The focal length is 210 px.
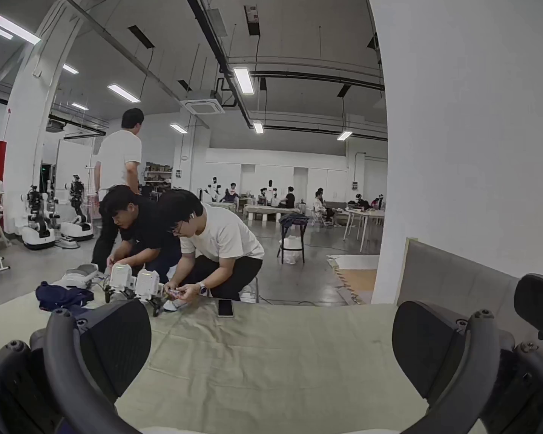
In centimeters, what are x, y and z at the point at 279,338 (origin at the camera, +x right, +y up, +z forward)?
(3.4, -49.5, 79.0)

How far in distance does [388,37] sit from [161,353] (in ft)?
7.75

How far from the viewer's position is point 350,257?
3.60m

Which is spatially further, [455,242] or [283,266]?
[283,266]

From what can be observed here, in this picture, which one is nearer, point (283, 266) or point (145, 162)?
point (283, 266)

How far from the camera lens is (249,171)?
7768 millimetres

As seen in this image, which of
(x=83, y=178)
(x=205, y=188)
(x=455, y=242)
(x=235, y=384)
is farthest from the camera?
(x=205, y=188)

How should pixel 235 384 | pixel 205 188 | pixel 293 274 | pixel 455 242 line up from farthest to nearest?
pixel 205 188 → pixel 293 274 → pixel 455 242 → pixel 235 384

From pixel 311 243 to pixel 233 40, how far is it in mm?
5823

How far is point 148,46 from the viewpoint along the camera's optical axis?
4.26m

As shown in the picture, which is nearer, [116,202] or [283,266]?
[116,202]

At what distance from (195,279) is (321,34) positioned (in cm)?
612.0

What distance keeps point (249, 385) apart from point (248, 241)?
0.90 meters

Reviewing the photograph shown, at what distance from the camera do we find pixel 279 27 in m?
4.00

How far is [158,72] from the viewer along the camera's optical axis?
227.76 inches

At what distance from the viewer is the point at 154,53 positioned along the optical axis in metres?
4.71

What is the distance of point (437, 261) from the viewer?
749 mm

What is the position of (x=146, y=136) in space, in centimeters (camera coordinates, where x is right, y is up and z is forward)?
(-556.8, 349.3, 799.8)

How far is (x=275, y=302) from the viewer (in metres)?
2.09

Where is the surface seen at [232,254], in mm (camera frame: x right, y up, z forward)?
(-204, -198, 1119)

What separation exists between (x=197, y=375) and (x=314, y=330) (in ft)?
1.70

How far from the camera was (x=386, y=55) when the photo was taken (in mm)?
1227

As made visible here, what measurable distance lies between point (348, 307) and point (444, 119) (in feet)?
3.57
